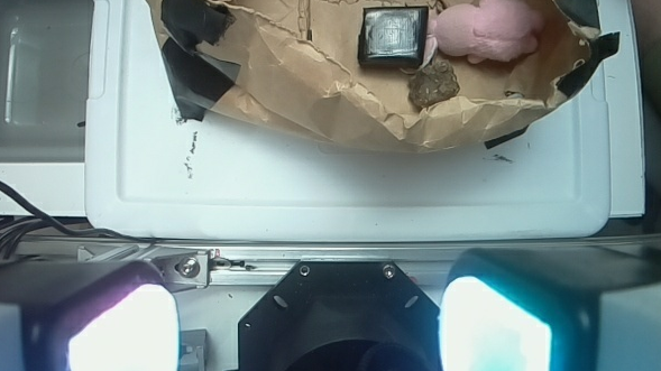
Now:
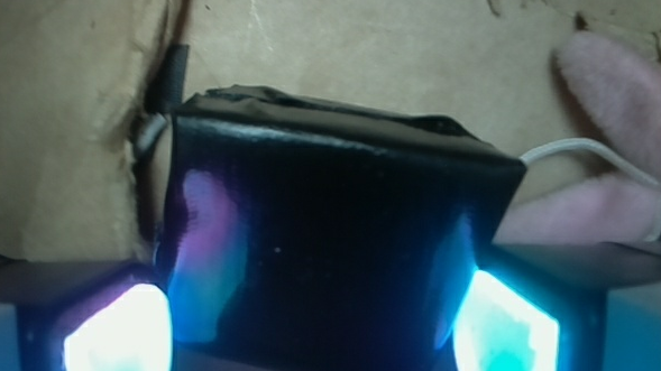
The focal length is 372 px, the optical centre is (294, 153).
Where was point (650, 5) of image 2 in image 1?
out of view
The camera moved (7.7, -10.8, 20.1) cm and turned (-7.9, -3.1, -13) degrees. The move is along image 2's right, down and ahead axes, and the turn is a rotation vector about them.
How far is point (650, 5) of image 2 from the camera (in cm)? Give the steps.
Match in image 1: out of view, so can't triangulate
Depth by eye ~ 6.8 cm
